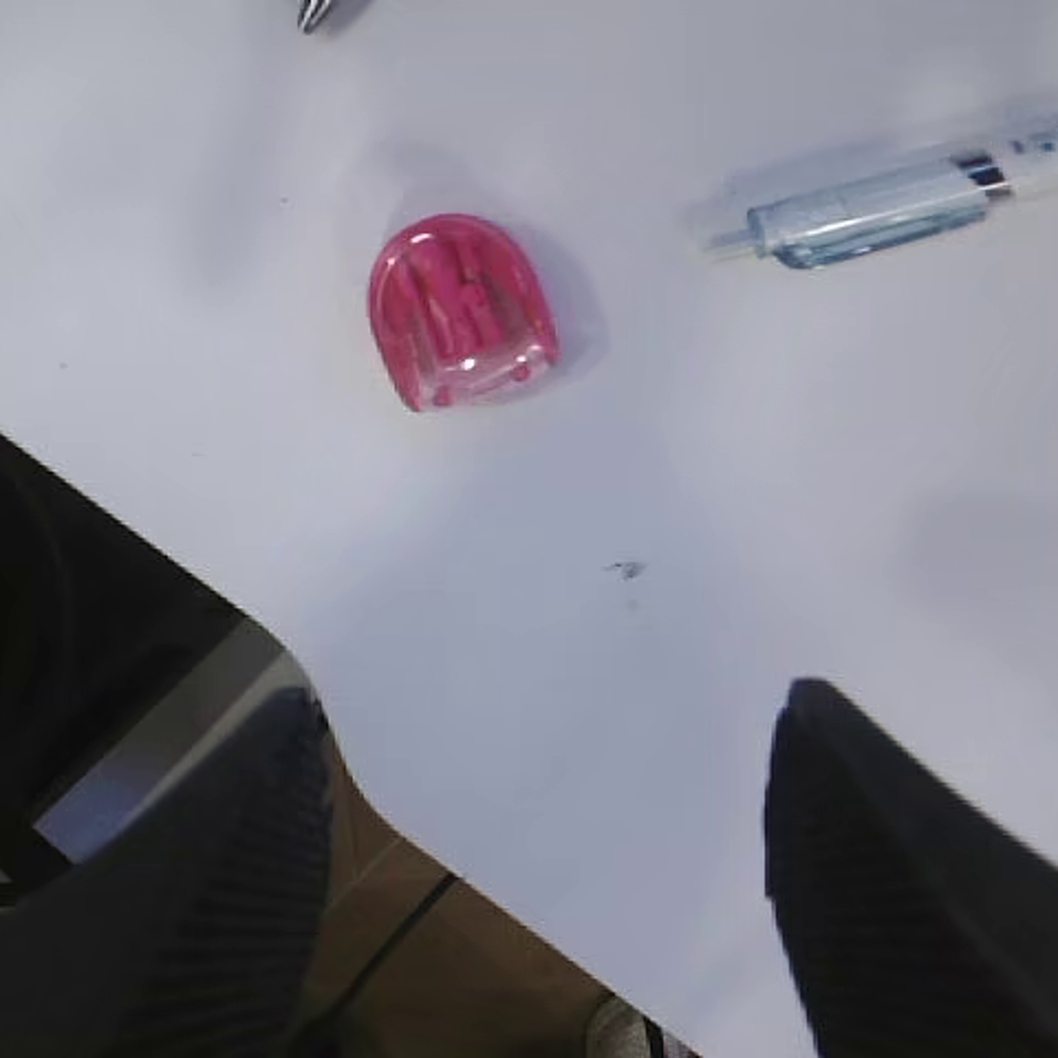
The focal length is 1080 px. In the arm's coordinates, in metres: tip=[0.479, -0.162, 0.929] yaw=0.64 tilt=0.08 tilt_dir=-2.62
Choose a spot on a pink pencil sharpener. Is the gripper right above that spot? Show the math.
Pink pencil sharpener: pixel (463, 329)
Going straight down, the gripper lands at: (571, 354)
Gap right in the picture ≈ -0.023 m
Gap up in the picture ≈ 0.010 m
Picture right, in the arm's axes = (cos(yaw), sin(yaw)) = (cos(0.64), sin(0.64)) = (0.802, 0.597)
Picture up, in the arm's axes = (-sin(yaw), cos(yaw)) = (-0.597, 0.802)
Move = gap right · picture right + gap up · picture up = -0.023 · (0.802, 0.597) + 0.010 · (-0.597, 0.802) = (-0.024, -0.006) m
Goal = tip + move = (0.479, -0.162) + (-0.024, -0.006) = (0.455, -0.168) m
Distance to move = √((-0.024)² + (-0.006)²) = 0.025 m
Lined up (within 0.02 m)? 0.025 ≥ 0.02, so no
